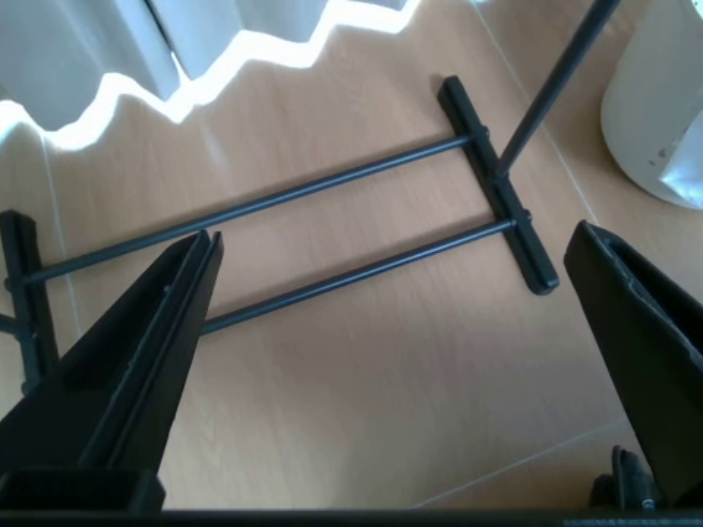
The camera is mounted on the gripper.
(1) Tell me the distance from the viewpoint to pixel (236, 49). (in millimetres)
Solution: 878 mm
(2) Which one's nearer, pixel (557, 496) or pixel (112, 68)?
Solution: pixel (557, 496)
(3) What is the depth value of pixel (334, 302) (millimetres)?
Solution: 754 mm
(4) i need the depth for pixel (485, 242)
(in millimetres)
Solution: 783 mm
